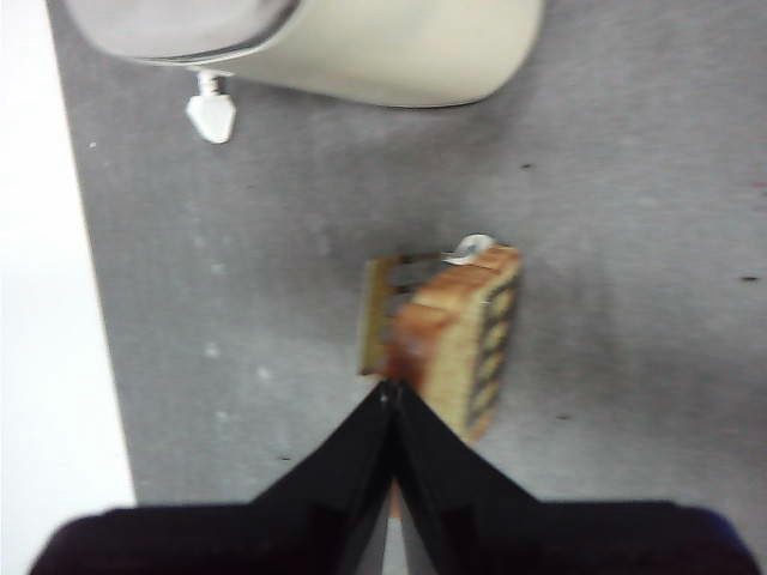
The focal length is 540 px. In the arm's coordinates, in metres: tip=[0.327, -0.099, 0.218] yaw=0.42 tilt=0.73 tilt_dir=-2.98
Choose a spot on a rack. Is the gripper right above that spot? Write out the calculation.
Rack: at (384, 314)
Going straight down, the gripper lands at: (646, 284)
Error right in the picture ≈ -0.131 m
Error up in the picture ≈ -0.025 m
Picture right, in the arm's axes = (cos(yaw), sin(yaw)) = (cos(0.42), sin(0.42)) = (0.913, 0.408)
Picture up, in the arm's axes = (-sin(yaw), cos(yaw)) = (-0.408, 0.913)
Move = error right × picture right + error up × picture up = -0.131 × (0.913, 0.408) + (-0.025) × (-0.408, 0.913) = (-0.109, -0.076) m
Goal = tip + move = (0.327, -0.099) + (-0.109, -0.076) = (0.218, -0.175) m
Distance to move = √((-0.109)² + (-0.076)²) = 0.133 m
Lined up (within 0.02 m)? 0.133 ≥ 0.02, so no
